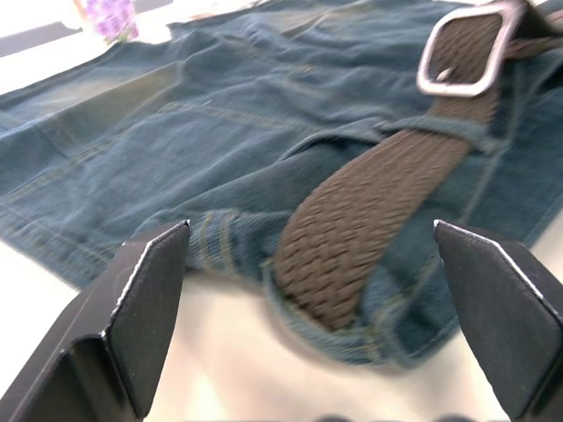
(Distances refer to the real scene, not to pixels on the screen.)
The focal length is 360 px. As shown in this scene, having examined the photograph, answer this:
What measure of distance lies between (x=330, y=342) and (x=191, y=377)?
1.94 inches

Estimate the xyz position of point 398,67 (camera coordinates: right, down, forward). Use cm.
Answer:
(8.6, -10.6, 26.1)

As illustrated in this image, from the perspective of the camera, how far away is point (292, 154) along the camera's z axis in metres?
0.174

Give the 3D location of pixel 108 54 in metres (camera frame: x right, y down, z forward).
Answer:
(-0.210, -0.190, 0.434)

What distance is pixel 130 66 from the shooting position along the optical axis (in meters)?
0.393

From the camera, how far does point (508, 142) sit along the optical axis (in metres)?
0.167

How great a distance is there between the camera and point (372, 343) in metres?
0.111

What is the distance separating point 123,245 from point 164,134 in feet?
0.623

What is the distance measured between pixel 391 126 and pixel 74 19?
465mm

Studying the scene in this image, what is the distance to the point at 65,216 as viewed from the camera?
0.194 meters

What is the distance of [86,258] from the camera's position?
16.5 cm

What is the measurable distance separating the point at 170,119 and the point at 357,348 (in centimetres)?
22.2

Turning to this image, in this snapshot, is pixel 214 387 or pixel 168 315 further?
pixel 214 387

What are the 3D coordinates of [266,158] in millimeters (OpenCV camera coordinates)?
(-9, -30, 209)

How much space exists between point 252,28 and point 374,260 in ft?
1.200

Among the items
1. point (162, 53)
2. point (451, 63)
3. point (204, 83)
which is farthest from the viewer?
point (162, 53)

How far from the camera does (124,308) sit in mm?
63

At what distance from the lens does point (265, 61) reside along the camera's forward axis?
1.062 feet

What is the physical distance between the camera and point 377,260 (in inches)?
4.53

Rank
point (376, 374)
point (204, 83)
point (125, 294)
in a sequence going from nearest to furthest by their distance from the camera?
1. point (125, 294)
2. point (376, 374)
3. point (204, 83)

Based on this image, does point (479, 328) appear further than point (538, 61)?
No

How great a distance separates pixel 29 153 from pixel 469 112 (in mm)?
286

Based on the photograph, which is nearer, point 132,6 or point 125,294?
point 125,294
